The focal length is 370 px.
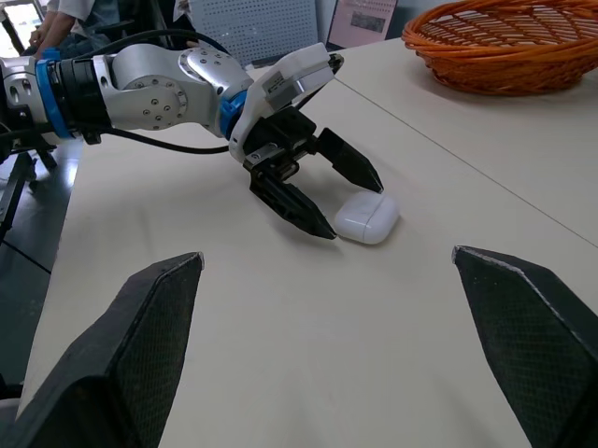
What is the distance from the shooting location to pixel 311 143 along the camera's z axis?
316mm

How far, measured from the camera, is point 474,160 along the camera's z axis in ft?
1.21

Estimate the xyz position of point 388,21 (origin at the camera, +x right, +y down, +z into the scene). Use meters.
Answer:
(0.216, -0.510, 0.899)

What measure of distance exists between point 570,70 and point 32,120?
565mm

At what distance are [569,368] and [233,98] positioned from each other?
0.30m

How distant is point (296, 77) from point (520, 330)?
0.738 ft

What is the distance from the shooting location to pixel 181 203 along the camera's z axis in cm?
34.6

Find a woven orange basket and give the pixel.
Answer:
(523, 48)

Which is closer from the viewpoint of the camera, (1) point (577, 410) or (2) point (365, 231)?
(1) point (577, 410)

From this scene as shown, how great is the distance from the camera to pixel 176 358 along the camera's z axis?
78mm

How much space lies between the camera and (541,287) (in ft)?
0.23

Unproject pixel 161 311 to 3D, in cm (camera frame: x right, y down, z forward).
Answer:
(-2.8, 1.7, 7.3)

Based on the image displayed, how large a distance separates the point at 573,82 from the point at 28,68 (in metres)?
0.61

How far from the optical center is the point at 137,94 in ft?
0.96

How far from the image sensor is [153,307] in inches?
2.76

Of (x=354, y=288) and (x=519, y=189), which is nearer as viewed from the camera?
(x=354, y=288)

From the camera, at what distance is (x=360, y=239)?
0.28 meters

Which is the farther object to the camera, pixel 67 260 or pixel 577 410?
pixel 67 260
